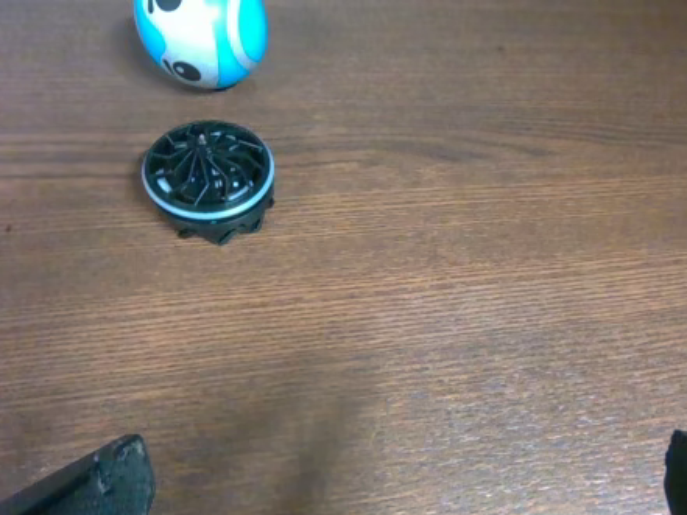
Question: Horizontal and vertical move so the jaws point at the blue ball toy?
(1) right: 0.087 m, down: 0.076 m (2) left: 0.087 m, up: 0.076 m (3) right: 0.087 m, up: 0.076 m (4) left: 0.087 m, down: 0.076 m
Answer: (2)

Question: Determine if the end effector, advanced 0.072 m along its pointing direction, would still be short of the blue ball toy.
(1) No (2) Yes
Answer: (2)

